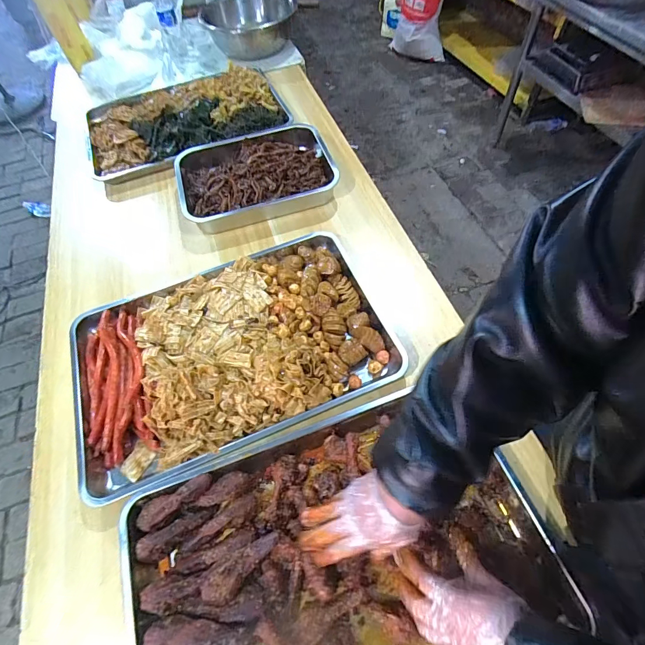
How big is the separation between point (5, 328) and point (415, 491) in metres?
2.119

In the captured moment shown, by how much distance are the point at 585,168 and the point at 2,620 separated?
121.36 inches

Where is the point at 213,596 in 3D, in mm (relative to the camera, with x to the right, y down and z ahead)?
(-147, 369, 491)

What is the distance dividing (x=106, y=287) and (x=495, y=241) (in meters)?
1.680

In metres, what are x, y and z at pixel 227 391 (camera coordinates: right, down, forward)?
(-0.167, 0.122, 0.643)

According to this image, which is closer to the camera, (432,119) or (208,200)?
(208,200)

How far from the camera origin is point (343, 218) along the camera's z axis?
928 mm

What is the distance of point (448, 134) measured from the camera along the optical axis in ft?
7.417

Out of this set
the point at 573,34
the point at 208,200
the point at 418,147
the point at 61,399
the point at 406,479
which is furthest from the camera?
the point at 418,147

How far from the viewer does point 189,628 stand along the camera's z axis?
470mm

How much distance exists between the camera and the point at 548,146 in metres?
2.108

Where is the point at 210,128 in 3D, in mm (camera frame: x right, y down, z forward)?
(-339, -588, 1105)

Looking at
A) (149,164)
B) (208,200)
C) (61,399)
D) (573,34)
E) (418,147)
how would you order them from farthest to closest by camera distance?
(418,147) > (573,34) > (149,164) > (208,200) > (61,399)

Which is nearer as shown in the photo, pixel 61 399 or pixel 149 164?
pixel 61 399

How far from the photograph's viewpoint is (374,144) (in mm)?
2255

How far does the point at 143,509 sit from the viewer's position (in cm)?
57.0

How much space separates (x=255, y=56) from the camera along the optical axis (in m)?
1.345

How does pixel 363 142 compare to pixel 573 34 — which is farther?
pixel 363 142

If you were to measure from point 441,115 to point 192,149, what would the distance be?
1991 millimetres

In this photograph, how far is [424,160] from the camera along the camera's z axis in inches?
83.72

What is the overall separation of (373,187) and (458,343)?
671 mm

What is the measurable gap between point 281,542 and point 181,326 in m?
0.427

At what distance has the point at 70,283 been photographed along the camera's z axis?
879mm
